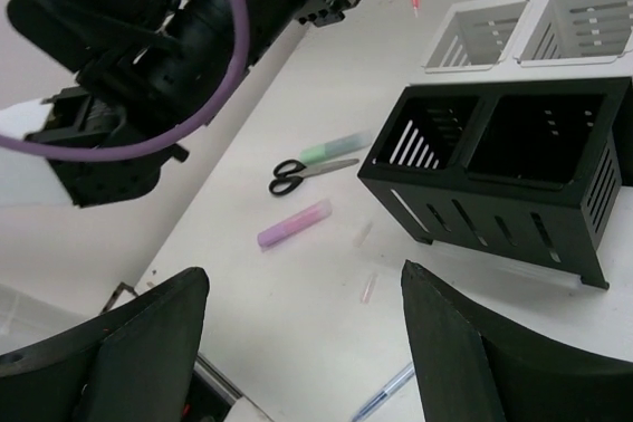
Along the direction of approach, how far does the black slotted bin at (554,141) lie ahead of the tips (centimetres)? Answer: 20.0 centimetres
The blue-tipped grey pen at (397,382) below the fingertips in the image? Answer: yes
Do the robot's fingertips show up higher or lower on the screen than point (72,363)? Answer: higher
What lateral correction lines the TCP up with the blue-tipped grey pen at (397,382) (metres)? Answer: right 0.079 metres
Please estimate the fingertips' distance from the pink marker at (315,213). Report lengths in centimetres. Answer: 44.4 centimetres
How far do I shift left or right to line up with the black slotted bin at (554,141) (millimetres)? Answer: right 202 millimetres
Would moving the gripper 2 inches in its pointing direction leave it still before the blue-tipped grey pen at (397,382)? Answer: yes
